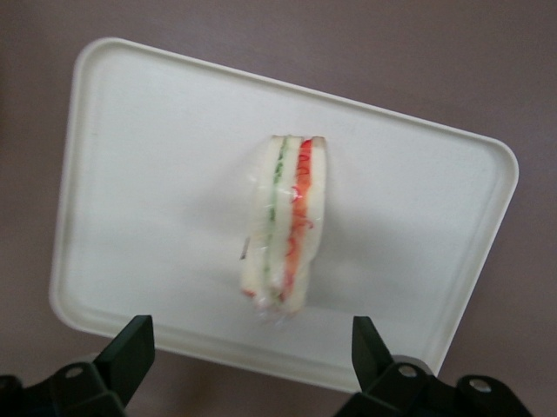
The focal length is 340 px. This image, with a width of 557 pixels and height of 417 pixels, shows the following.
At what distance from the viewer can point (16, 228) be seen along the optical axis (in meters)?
0.316

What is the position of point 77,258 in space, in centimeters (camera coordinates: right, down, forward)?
(-19.4, 4.3, 31.8)

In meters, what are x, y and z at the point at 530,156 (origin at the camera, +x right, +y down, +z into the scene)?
(0.217, -0.049, 0.291)

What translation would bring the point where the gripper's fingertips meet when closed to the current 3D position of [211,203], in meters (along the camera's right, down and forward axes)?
(-0.051, -0.061, 0.142)

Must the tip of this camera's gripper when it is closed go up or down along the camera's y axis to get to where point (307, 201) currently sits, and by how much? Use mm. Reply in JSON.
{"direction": "up", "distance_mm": 60}

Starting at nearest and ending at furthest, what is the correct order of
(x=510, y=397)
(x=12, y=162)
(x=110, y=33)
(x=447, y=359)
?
(x=510, y=397), (x=110, y=33), (x=12, y=162), (x=447, y=359)

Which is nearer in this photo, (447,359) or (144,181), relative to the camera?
(144,181)

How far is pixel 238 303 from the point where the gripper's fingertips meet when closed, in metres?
0.170

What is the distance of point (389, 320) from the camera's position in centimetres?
32.8

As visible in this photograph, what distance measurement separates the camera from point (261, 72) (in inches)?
11.07

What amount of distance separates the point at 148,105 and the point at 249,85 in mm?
88

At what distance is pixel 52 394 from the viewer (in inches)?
3.76

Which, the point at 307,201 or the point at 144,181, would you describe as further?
the point at 144,181

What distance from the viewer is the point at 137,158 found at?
29.7 centimetres

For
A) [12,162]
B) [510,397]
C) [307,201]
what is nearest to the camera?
[510,397]

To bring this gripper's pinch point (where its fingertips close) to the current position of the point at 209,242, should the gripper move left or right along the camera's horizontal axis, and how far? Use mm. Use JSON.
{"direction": "left", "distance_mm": 54}

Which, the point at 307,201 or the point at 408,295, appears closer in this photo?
the point at 307,201

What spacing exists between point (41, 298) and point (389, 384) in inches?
14.08

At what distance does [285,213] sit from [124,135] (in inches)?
6.47

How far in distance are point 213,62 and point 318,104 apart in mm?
94

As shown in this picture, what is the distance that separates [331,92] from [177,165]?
0.480ft

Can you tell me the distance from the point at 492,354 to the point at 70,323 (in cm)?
41.7

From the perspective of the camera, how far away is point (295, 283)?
251 millimetres

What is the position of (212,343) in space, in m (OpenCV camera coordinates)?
(-0.068, 0.131, 0.336)

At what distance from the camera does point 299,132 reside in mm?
289

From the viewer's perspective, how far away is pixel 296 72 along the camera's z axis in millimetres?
280

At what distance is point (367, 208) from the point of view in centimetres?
30.3
